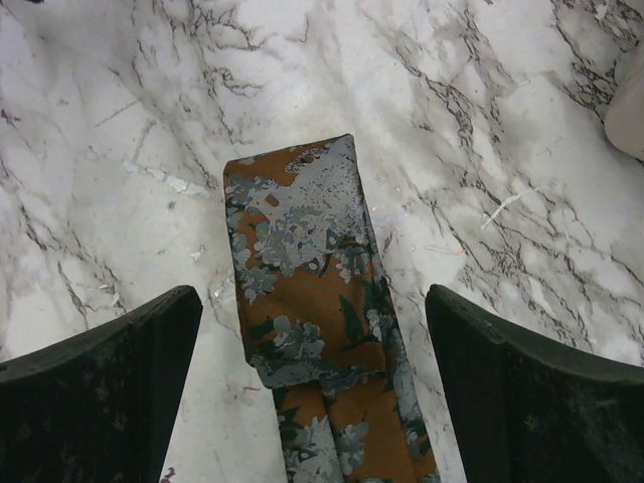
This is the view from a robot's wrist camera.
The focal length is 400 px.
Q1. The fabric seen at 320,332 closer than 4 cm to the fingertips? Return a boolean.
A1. True

